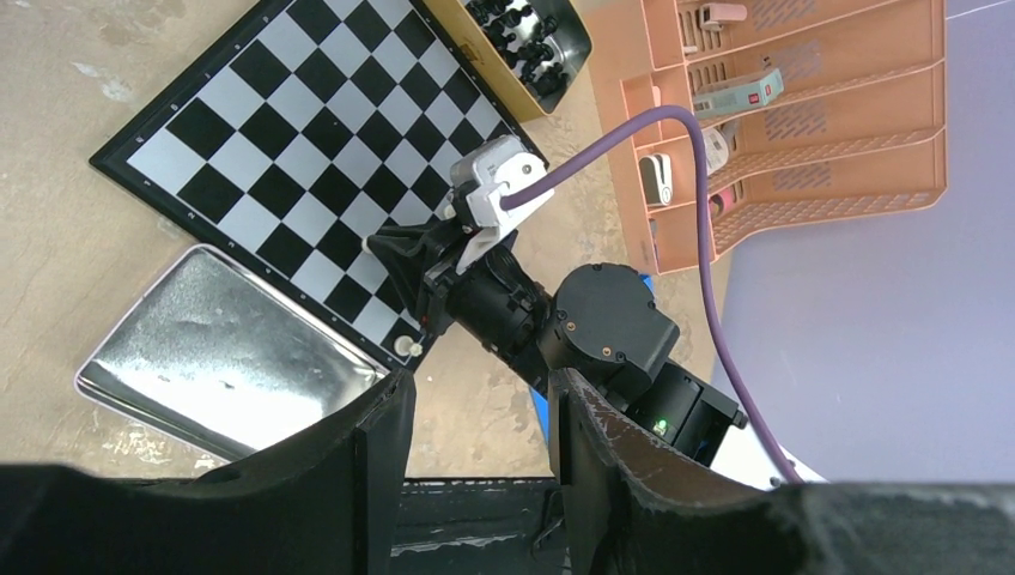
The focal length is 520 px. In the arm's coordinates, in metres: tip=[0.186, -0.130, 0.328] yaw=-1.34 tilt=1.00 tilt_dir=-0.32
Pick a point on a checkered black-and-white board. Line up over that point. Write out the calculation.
Checkered black-and-white board: pixel (293, 149)
Spot straight below the gripper: (240, 314)
Error right in the image ≈ 0.034 m
Error up in the image ≈ 0.128 m
Image right, in the arm's axes = (cos(yaw), sin(yaw)) = (cos(-1.34), sin(-1.34)) = (0.229, -0.973)
Image up, in the arm's axes = (-sin(yaw), cos(yaw)) = (0.973, 0.229)
Move = error right × image right + error up × image up = 0.034 × (0.229, -0.973) + 0.128 × (0.973, 0.229) = (0.132, -0.004) m
Goal = tip + move = (0.186, -0.130) + (0.132, -0.004) = (0.318, -0.134) m
Distance to move = √(0.132² + (-0.004)²) = 0.132 m
Lined up to begin with (within 0.02 m)? 0.132 ≥ 0.02, so no
